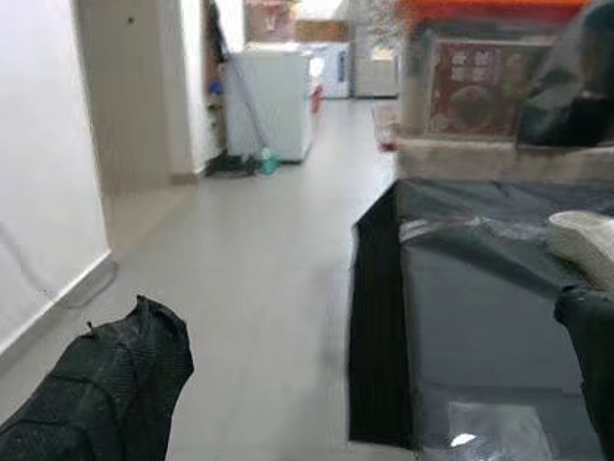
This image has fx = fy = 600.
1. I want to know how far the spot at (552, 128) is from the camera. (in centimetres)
120.8
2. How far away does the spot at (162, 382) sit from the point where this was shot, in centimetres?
8.9
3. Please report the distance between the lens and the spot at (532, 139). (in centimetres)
121.0
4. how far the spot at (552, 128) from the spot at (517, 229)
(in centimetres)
62.7
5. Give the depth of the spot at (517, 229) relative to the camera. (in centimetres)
67.6
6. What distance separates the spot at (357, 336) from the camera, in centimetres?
101.3
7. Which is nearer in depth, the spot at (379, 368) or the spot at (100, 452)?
spot at (100, 452)
